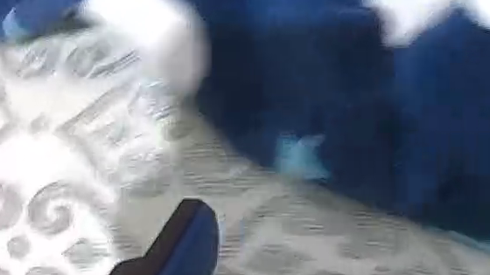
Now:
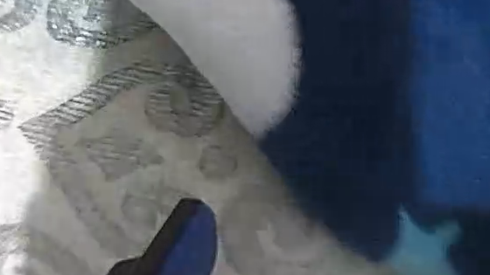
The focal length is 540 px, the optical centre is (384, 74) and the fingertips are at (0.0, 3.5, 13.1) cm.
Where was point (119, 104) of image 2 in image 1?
[117, 106]
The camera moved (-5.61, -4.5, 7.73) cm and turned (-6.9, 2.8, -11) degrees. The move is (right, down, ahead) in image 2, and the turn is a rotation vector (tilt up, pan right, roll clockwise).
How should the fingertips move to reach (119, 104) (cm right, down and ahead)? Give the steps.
Same point in image 1: (117, 106)
Lens distortion: noticeable, but triangulation still works here
Without the rotation = (117, 106) rotated by (6.9, -2.8, 11) degrees = (87, -15)
Disparity in y = -15 - 104 = -119 px
Pixels from centre = -15 - 74 = -89 px
Depth = (focal length * move down - pixels from centre * move ahead) / disparity = (540 * (-4.5) - (-89) * 7.73) / (-119) = (-2430 - (-687.97)) / (-119) = -1742.03 / (-119) = 14.6 cm
Right of the camera ~ -7.9 cm
Down from the camera ~ 0.9 cm
Offset = (right, down, depth) - fingertips = (-7.9, 0.9, 14.6) - (0.0, 3.5, 13.1) = (-7.9, -2.6, 1.5) cm
Would the fingertips close on that exact spot? no
